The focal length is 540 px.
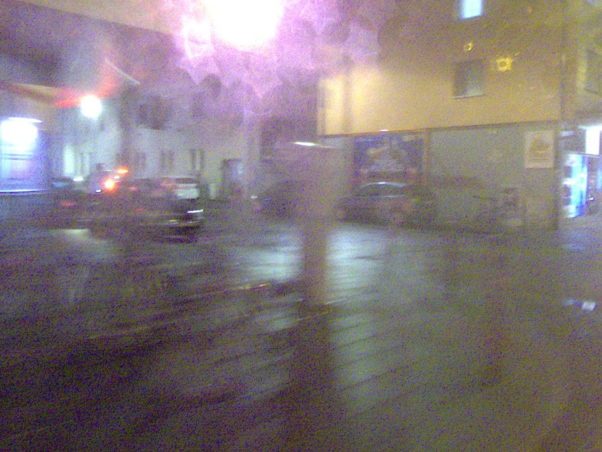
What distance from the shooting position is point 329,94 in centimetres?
2501

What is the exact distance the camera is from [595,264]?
10404mm

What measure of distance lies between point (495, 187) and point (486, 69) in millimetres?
4108

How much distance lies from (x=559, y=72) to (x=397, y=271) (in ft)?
42.3

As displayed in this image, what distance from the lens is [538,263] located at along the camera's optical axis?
34.3 ft

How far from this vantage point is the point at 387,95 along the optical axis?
2282 cm

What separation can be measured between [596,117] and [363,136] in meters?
8.78

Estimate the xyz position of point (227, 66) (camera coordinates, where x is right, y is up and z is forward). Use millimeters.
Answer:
(-1335, 2805, 9512)

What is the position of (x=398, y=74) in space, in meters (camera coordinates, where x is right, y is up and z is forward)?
(4.02, 6.06, 22.41)

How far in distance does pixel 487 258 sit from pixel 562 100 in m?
9.93

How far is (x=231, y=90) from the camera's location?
107 feet

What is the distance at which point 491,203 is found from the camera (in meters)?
20.1

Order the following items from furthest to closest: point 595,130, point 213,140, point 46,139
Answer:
point 46,139 → point 213,140 → point 595,130

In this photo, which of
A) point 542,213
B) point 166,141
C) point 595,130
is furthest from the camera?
point 166,141

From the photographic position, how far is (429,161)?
21776 millimetres

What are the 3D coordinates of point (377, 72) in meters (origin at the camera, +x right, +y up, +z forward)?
(3.26, 6.37, 23.10)

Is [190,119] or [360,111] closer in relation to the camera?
[360,111]

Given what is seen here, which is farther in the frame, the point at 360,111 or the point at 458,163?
the point at 360,111

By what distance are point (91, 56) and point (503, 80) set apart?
50.2 ft

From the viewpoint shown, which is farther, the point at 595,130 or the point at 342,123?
the point at 342,123

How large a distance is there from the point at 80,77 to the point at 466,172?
14.8 metres

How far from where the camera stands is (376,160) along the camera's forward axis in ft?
77.1

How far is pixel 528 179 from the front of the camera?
1921cm
